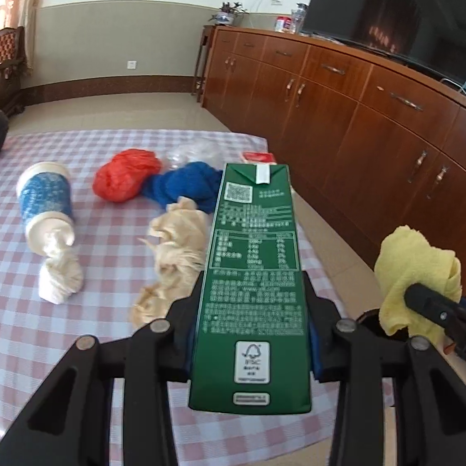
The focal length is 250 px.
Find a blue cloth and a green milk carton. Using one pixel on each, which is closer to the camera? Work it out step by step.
Blue cloth: at (197, 182), depth ≈ 28.8 cm
Green milk carton: at (250, 362), depth ≈ 7.0 cm
Depths: 7.0 < 28.8
Closer: green milk carton
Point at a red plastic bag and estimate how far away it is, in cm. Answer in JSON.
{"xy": [118, 180], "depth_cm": 26.0}
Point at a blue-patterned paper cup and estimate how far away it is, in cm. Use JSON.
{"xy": [42, 187], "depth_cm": 19.1}
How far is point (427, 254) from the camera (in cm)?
14.8
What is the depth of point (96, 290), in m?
0.191
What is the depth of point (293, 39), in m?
1.082
